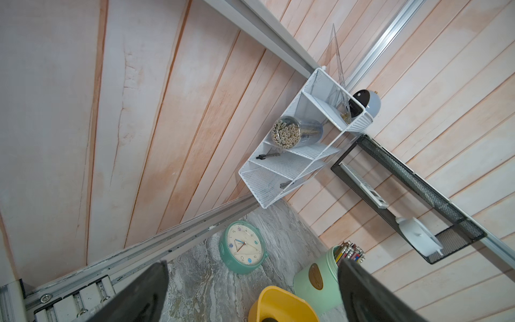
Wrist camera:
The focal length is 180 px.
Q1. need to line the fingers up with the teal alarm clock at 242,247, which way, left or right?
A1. left

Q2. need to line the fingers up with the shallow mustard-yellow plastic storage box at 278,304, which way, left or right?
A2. right

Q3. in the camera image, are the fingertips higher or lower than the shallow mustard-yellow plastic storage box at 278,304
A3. higher

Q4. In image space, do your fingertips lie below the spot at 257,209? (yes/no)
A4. yes

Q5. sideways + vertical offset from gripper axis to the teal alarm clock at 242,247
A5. left: 27 mm, down: 298 mm

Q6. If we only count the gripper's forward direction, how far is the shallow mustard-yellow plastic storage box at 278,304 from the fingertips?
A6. 164 mm

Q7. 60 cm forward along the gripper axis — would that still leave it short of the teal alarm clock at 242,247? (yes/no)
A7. no

